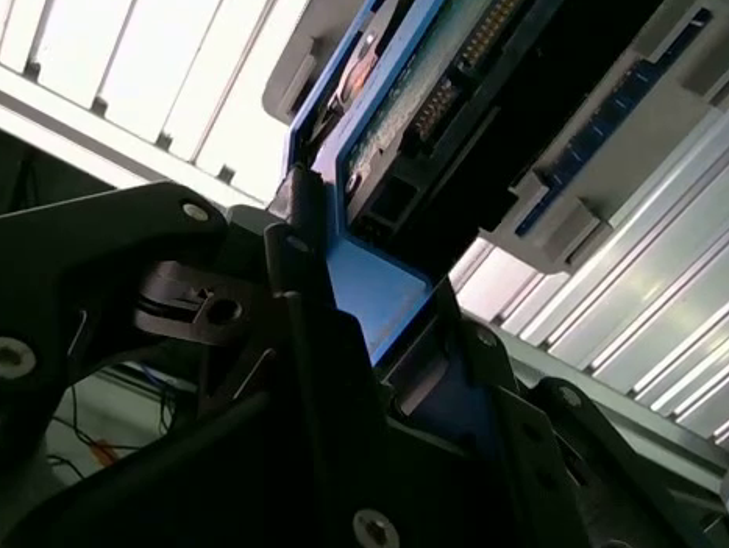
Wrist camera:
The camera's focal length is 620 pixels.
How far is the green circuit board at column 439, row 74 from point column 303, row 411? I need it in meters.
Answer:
0.077 m.
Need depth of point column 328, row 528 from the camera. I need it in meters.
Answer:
0.062 m.
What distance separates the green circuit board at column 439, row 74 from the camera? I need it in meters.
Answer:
0.123 m.
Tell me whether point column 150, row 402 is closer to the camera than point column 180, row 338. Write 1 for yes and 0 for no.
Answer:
0
